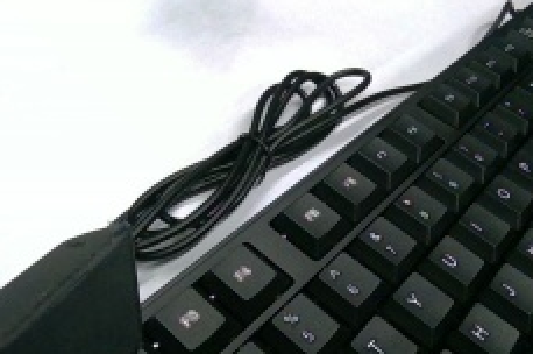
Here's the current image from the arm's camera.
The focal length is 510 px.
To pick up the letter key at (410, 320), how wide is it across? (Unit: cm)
1.4 centimetres
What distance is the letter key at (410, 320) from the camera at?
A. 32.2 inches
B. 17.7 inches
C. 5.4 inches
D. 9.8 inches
C. 5.4 inches
